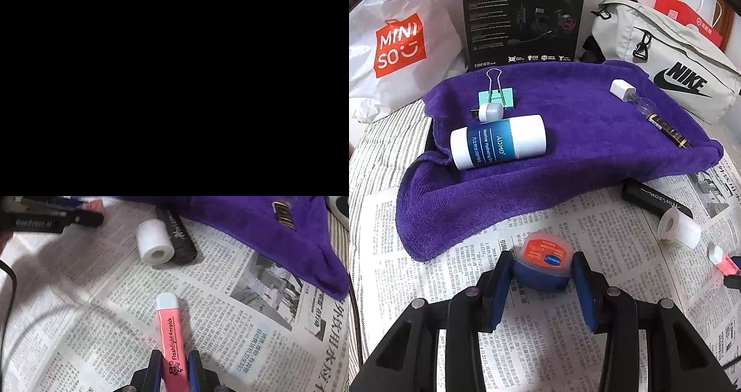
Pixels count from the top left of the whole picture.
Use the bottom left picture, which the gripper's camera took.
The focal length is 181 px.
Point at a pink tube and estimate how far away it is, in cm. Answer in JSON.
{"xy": [173, 345], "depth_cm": 11.6}
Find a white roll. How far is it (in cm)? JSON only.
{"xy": [154, 242], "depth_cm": 13.5}
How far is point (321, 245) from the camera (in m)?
0.115
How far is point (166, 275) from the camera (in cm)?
15.4
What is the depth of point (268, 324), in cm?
13.3
